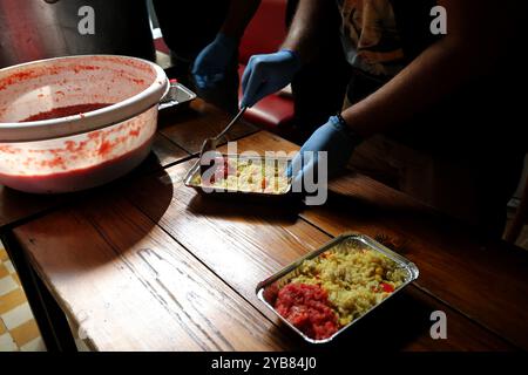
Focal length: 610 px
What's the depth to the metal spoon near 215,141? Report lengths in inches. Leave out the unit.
44.0
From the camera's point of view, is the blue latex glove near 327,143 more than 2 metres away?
no
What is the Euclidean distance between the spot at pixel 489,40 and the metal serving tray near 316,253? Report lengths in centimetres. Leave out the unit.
42.1
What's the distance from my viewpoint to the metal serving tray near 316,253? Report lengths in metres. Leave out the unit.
0.863
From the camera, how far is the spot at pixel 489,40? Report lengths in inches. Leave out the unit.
36.4
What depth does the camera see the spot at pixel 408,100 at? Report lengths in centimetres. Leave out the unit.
100.2
